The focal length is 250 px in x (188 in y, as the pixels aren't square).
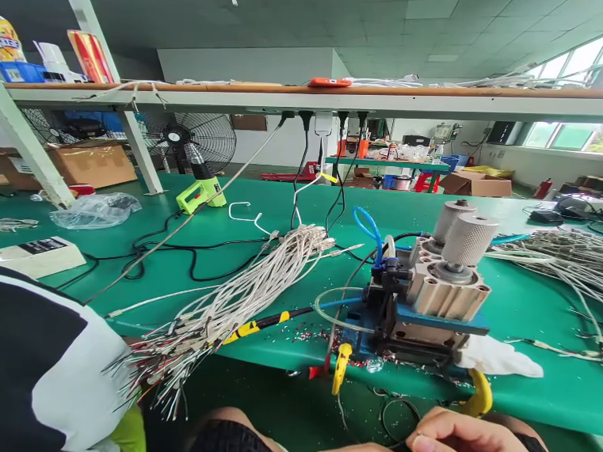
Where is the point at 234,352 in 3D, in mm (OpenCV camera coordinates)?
(-95, 248, 361)

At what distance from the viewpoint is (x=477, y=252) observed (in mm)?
178

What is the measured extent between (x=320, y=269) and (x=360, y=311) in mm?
178

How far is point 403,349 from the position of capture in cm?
27.1

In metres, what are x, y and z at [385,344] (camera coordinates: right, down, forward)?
(0.103, 0.192, 0.278)

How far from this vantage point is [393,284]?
9.31 inches

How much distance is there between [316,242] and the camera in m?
0.624

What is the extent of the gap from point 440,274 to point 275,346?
27.6 cm

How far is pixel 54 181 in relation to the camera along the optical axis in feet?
2.891

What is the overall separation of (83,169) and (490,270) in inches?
65.63

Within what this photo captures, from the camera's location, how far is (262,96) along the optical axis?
21.50 inches

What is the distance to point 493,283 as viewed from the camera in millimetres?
477

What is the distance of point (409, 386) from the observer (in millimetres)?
281

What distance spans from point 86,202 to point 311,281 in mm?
860

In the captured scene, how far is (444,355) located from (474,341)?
4.1 centimetres

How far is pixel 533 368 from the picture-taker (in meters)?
0.250

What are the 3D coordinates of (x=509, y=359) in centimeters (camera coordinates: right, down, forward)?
(23.5, 20.1, 24.1)

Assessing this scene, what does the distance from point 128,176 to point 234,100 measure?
4.233 ft
